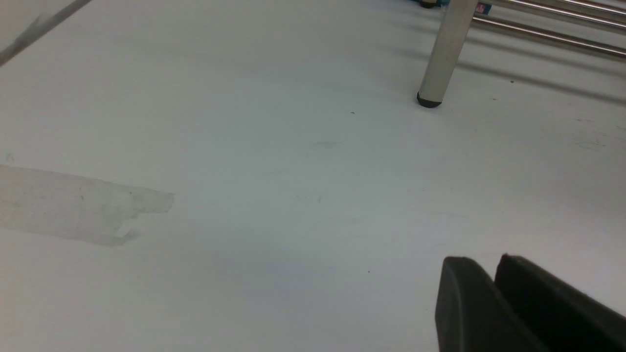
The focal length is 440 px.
Question: So how far away from us is the surface at [126, 134] in this picture? A rough figure will do. Reply in plain English.
Answer: I'd say 303 millimeters.

Question: Estimate the distance that separates the surface at [126, 134] and the shelf leg at pixel [442, 54]. A rough figure will do. Reply in plain English.
Answer: About 245 millimeters, straight-line.

Question: Give the depth of the shelf leg at pixel [442, 54] relative to the camera. A rough figure will do. Reply in plain English.
Answer: It's 351 millimeters away.

Question: Kindly provide the distance between the surface at [138, 31] and the surface at [50, 308]. A rough figure will do. Reply in plain English.
Answer: That's roughly 279 millimeters.

Question: what is distance between the surface at [181, 298] and the surface at [60, 28]
A rough figure will do. Reply in plain English.
Answer: Approximately 298 millimeters.

Question: How much further from the lens than the surface at [128, 209] is the surface at [60, 28]? A rough figure will do. Reply in plain English.
Answer: Close to 131 millimeters.

Question: please estimate depth for the surface at [106, 111]
A rough figure will do. Reply in plain English.
Answer: 317 millimeters.

